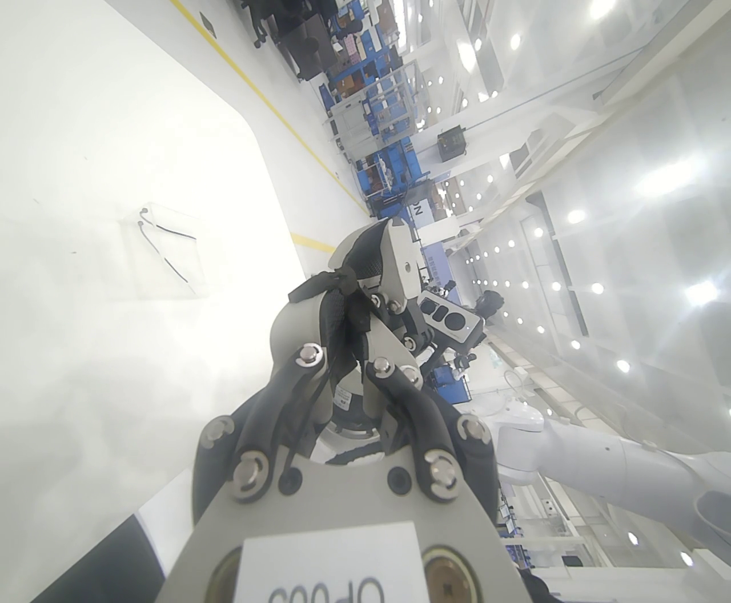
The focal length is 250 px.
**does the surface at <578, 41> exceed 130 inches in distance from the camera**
yes

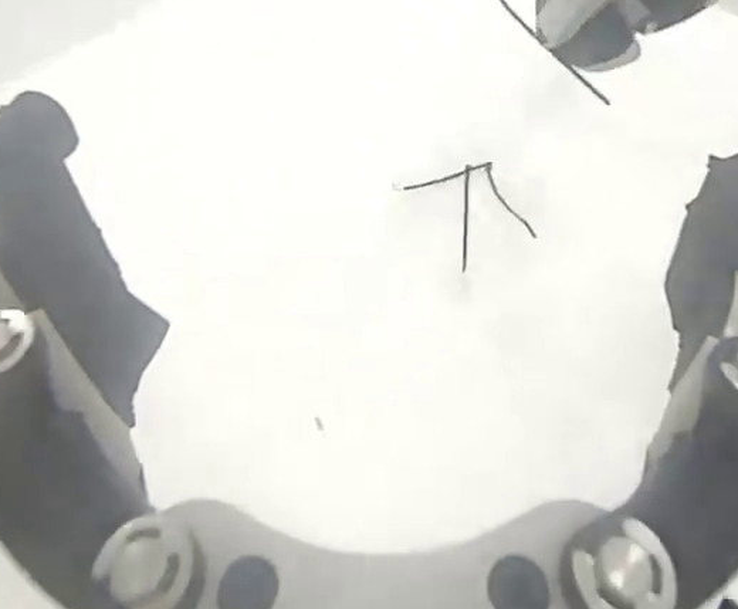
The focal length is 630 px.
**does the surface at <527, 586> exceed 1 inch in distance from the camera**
yes

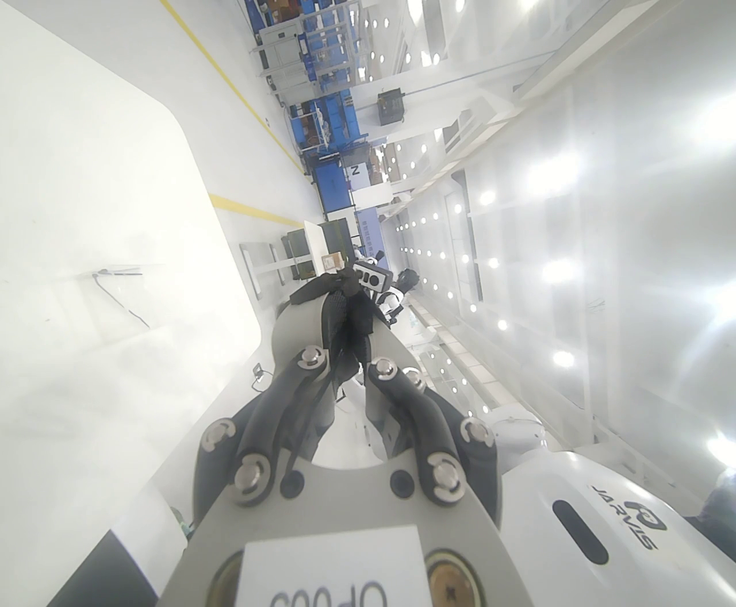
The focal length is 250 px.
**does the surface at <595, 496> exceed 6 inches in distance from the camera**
yes

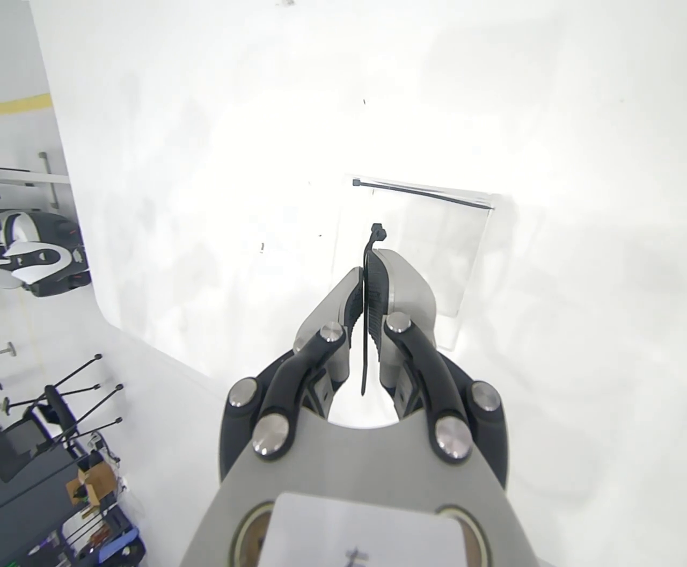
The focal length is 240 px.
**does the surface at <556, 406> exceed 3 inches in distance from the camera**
yes

